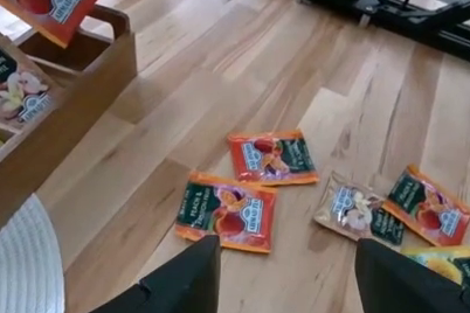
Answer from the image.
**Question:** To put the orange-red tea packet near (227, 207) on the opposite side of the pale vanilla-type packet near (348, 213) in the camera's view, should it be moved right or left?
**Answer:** Right

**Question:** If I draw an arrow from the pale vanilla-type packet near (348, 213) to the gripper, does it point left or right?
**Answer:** Left

